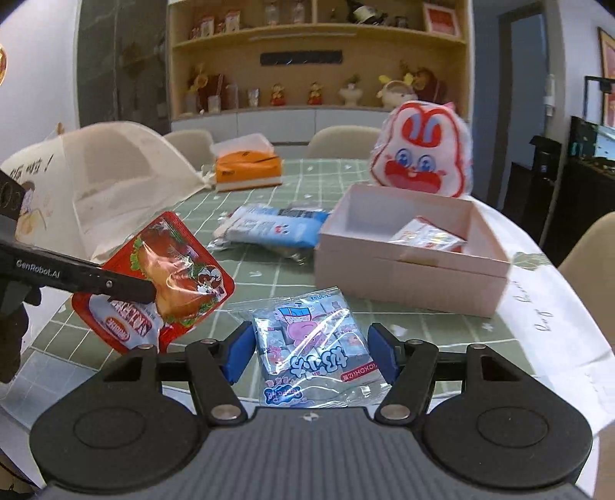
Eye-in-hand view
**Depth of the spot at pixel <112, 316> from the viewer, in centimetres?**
It's roughly 17.7 centimetres from the lens.

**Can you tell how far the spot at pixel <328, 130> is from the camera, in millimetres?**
It's 1035 millimetres away.

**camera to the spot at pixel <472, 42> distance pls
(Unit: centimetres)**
Close to 101.7 centimetres.

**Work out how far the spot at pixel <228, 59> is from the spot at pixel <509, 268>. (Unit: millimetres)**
About 1858 millimetres, straight-line.

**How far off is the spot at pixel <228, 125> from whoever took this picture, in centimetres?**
About 140.1 centimetres.

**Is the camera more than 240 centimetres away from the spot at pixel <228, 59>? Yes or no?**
no

